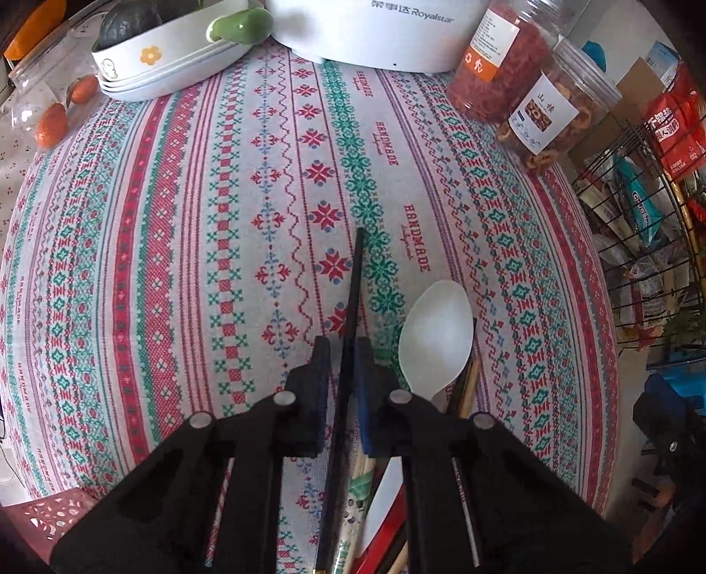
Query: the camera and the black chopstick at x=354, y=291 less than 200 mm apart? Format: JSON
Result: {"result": true}
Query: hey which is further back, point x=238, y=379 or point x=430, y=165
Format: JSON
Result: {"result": "point x=430, y=165"}
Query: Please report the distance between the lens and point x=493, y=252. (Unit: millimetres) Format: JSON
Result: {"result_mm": 151}
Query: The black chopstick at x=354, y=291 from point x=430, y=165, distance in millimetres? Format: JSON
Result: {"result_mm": 101}
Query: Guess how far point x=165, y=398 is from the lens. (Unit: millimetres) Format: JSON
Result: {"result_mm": 108}
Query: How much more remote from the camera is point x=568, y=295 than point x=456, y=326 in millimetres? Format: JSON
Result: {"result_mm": 30}
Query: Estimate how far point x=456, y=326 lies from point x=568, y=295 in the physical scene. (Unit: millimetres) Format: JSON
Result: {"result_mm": 120}
